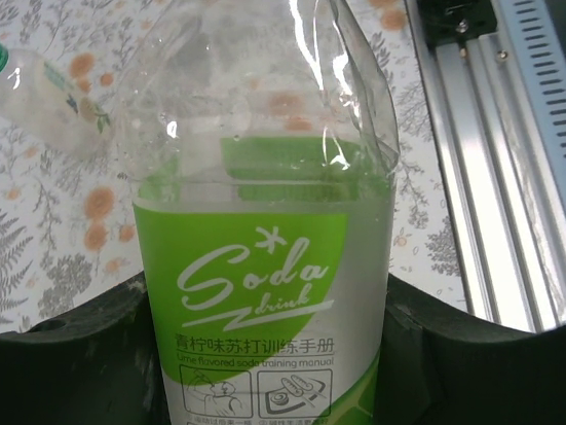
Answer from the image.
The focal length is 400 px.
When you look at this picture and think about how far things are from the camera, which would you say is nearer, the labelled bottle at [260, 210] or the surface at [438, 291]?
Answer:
Going with the labelled bottle at [260, 210].
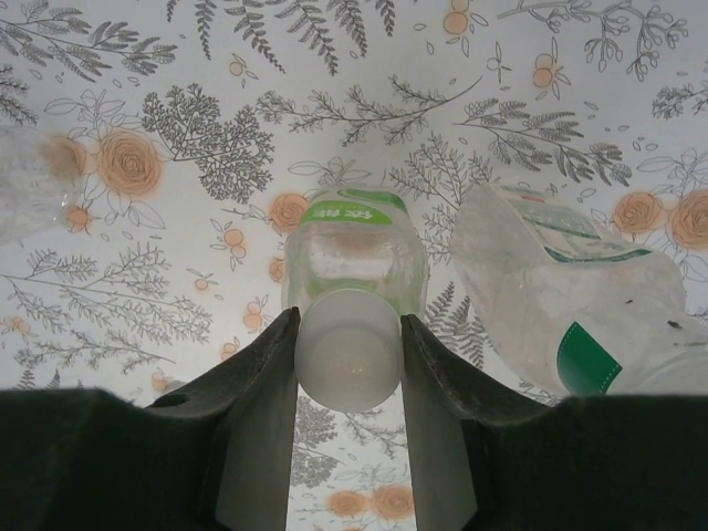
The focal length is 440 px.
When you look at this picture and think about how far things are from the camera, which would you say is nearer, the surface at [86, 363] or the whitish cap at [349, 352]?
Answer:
Going with the whitish cap at [349, 352].
